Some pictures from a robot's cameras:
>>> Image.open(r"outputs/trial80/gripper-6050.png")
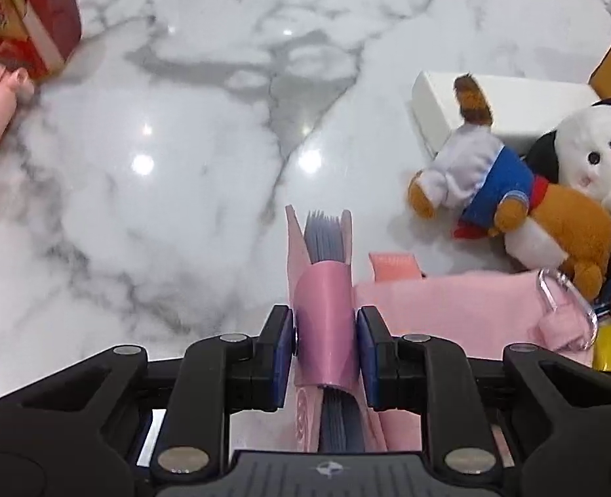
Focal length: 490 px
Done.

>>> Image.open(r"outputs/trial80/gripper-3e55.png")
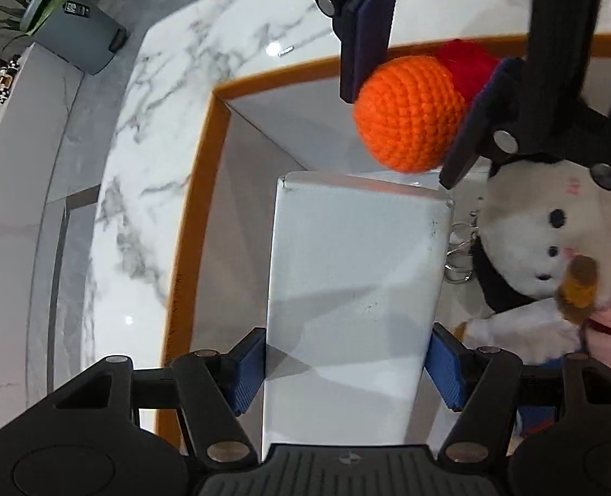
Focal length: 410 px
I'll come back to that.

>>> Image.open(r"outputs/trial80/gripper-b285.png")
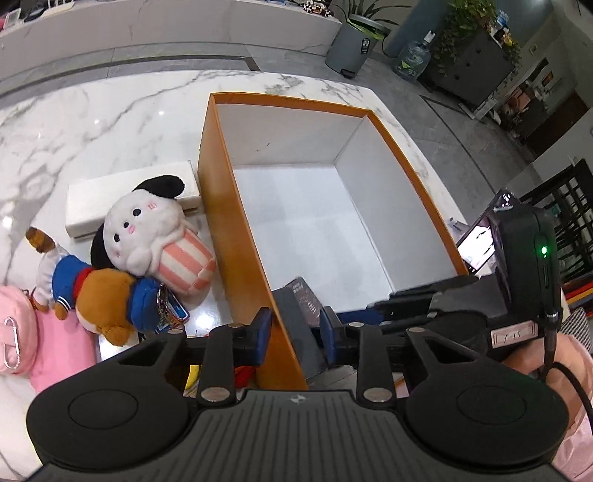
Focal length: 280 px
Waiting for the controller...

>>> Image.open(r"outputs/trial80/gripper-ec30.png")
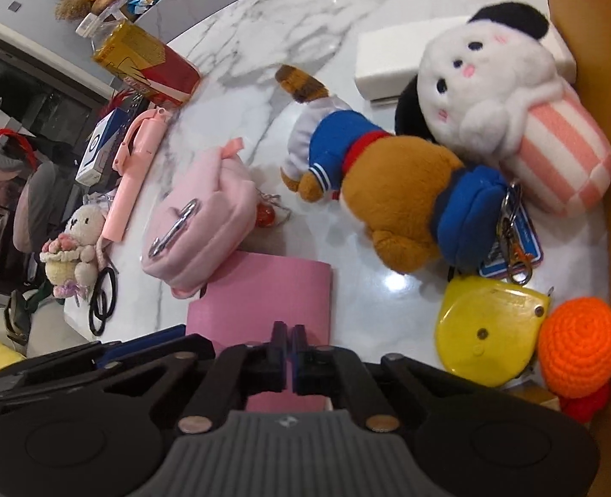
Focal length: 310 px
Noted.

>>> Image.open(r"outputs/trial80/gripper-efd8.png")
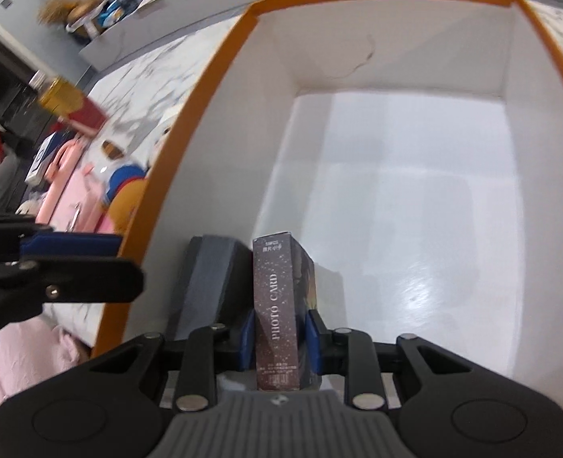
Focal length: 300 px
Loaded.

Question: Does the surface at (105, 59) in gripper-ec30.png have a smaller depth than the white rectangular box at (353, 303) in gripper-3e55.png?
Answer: no

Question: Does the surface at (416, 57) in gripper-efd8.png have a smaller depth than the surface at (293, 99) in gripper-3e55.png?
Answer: no

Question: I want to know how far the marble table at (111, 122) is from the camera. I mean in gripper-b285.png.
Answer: 315 mm

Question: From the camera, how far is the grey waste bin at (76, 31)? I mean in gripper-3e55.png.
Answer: 1242 mm

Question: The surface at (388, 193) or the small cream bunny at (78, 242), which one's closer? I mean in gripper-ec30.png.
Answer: the surface at (388, 193)

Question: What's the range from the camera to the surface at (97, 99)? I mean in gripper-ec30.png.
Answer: 2026 mm

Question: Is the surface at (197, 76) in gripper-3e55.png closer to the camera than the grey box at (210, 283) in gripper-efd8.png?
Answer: no

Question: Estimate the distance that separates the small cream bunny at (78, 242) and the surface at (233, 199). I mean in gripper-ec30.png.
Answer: 307 mm

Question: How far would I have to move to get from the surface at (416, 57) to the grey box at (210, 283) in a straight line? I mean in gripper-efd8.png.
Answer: 244 mm

